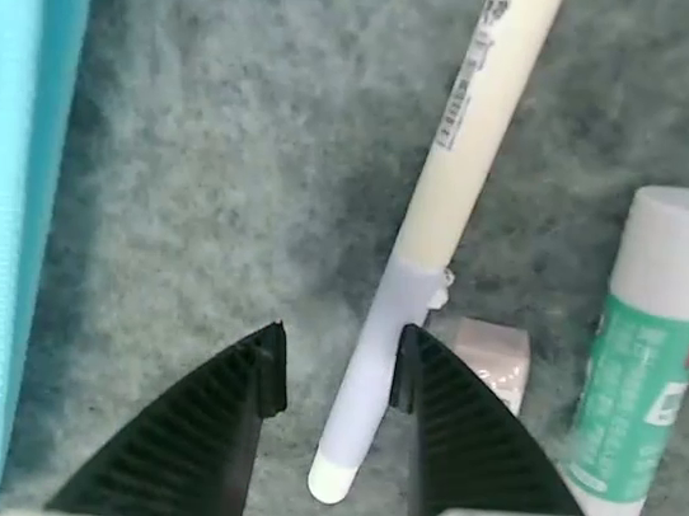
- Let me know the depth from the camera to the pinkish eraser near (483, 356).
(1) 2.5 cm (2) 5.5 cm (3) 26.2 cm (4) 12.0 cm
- 4
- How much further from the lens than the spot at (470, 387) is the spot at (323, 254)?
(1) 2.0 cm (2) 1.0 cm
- 1
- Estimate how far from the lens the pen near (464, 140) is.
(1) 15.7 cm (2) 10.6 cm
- 2
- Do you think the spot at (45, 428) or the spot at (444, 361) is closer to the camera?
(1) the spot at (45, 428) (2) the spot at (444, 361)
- 2
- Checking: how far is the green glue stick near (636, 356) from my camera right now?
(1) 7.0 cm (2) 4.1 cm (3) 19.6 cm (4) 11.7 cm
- 4
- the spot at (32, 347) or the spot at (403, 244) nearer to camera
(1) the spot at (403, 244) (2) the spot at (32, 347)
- 1
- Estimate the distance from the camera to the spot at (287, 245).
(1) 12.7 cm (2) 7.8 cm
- 1
